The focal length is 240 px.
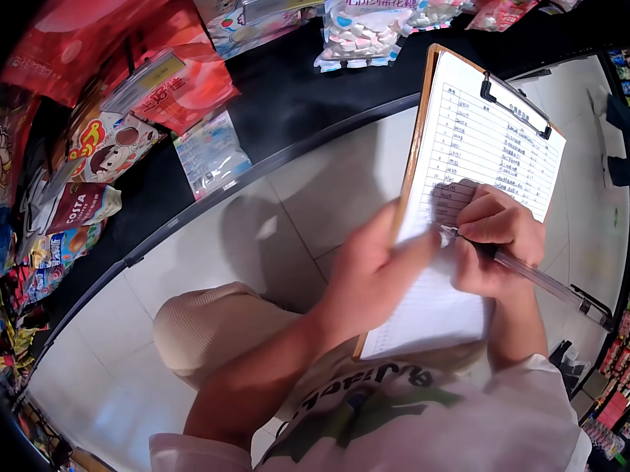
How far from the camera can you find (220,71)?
25.4 cm

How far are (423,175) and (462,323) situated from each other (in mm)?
200

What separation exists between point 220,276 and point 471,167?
64.3 cm

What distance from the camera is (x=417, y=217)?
0.179m

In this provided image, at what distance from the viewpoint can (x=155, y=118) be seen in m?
0.252

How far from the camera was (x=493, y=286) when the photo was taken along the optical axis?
0.473 feet

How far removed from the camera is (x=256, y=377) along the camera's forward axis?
0.685 feet

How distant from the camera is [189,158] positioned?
1.549ft

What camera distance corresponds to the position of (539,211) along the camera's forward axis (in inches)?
7.55

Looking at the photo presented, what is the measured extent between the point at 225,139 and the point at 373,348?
1.564ft

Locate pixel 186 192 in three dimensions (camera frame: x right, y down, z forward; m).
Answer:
(-0.292, -0.097, 0.487)

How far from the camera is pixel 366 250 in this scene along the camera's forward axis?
0.573 ft

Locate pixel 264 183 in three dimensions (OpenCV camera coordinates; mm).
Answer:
(-132, -135, 615)

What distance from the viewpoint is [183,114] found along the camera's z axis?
0.293m

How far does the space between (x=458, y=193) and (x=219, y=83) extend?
1.075ft

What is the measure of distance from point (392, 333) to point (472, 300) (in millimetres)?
107

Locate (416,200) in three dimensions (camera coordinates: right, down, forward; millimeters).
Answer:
(77, -27, 173)
